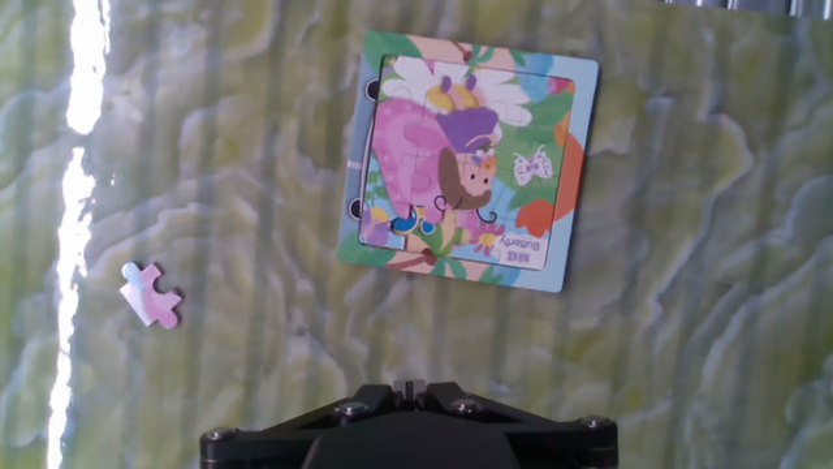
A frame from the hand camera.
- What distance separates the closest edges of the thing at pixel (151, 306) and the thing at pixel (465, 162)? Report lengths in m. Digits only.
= 0.109
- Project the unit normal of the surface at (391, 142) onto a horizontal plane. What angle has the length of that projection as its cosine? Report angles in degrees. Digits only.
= 89
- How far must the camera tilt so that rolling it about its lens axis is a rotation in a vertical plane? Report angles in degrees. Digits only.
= 85
